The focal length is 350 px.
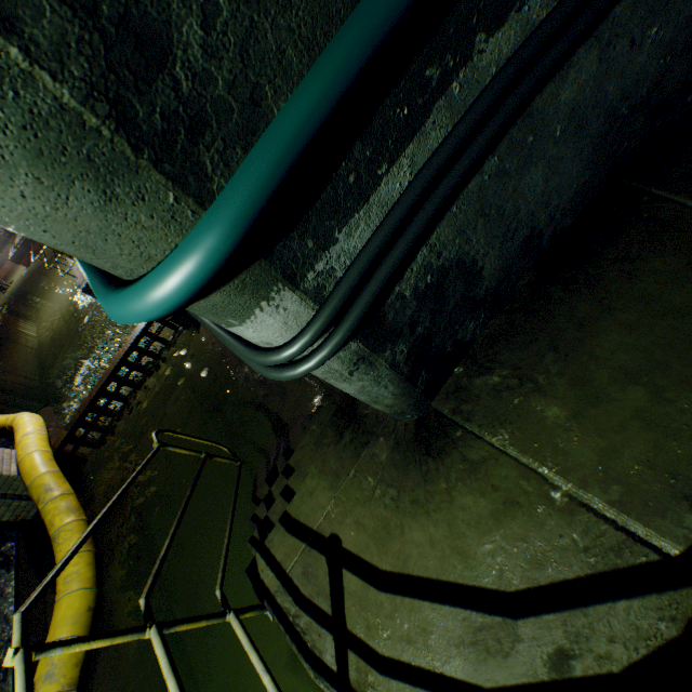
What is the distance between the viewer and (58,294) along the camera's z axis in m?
36.0

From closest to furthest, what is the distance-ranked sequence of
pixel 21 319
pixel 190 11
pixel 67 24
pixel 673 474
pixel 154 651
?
pixel 67 24, pixel 190 11, pixel 673 474, pixel 154 651, pixel 21 319

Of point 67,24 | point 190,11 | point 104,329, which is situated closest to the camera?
point 67,24

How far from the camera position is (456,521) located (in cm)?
176

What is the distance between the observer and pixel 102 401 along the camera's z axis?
6.93 m

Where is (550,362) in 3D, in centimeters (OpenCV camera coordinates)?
(108, 9, 183)

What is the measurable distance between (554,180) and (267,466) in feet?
10.7

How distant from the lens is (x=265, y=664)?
1729mm

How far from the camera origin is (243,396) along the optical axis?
4.40 m

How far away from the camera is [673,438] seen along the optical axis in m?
1.45

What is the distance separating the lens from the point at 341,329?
1.25m

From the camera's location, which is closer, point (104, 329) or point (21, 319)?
point (104, 329)

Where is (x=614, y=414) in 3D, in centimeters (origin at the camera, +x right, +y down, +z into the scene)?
(123, 31, 159)

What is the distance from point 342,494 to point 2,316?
131 feet

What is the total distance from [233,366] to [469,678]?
13.2 ft

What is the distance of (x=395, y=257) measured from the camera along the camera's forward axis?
126 centimetres

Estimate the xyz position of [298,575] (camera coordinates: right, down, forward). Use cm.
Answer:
(-29, 140, 210)

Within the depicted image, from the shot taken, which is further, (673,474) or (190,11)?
(673,474)

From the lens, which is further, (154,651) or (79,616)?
(79,616)

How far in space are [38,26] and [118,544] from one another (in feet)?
18.7

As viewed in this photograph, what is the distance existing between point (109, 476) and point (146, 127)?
6.31 m

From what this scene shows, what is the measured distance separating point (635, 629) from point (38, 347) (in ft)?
123

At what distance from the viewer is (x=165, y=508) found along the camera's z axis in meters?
4.59
